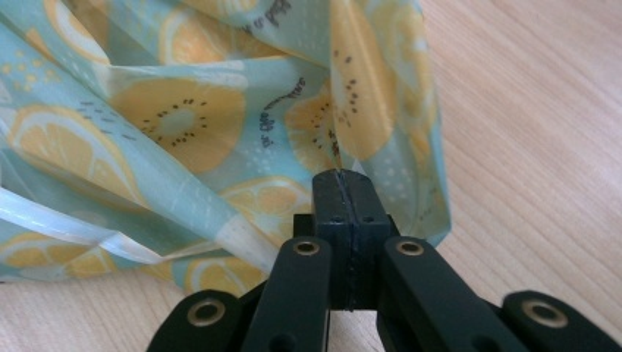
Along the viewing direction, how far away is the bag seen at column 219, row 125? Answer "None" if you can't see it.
5 inches.
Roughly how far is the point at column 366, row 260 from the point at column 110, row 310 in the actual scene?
4 inches.
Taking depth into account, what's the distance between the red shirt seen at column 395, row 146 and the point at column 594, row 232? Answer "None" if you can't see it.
None
